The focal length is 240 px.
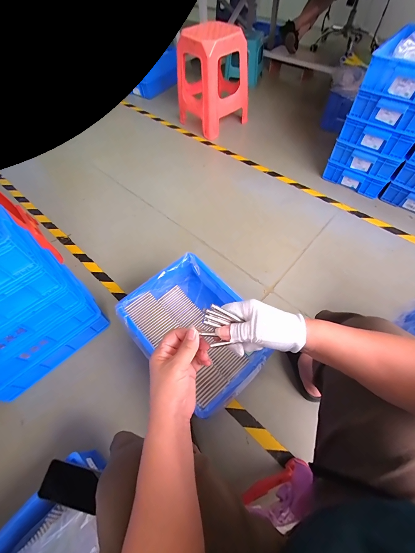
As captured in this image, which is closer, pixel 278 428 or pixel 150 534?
pixel 150 534

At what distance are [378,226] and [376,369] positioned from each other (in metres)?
1.030

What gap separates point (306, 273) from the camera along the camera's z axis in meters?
1.021

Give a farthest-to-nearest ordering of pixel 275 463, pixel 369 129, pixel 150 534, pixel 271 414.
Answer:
pixel 369 129 → pixel 271 414 → pixel 275 463 → pixel 150 534

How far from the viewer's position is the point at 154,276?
2.487 feet

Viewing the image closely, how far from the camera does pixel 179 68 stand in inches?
52.56

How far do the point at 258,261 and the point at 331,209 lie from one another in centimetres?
50.4

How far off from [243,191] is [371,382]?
51.75 inches

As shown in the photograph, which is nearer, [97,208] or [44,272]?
[44,272]

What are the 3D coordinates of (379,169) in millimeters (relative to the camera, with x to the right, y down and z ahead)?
(776, -482, 1071)

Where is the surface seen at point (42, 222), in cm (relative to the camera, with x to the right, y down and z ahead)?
(-82.8, -27.3, 119.2)

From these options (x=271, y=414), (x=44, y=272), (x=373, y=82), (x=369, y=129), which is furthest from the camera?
(x=369, y=129)

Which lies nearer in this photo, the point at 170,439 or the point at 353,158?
the point at 170,439

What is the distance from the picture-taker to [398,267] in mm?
1013

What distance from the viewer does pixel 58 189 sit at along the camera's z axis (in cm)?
132.3

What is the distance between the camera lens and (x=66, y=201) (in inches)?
50.34

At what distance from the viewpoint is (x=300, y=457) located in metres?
0.684

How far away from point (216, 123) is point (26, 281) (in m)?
1.326

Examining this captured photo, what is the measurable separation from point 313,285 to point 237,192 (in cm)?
79.1

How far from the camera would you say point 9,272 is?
531 mm

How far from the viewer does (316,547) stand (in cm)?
26.4

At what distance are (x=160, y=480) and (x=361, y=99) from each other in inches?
51.49

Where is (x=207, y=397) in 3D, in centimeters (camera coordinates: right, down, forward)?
(0.1, 30.7, 60.0)
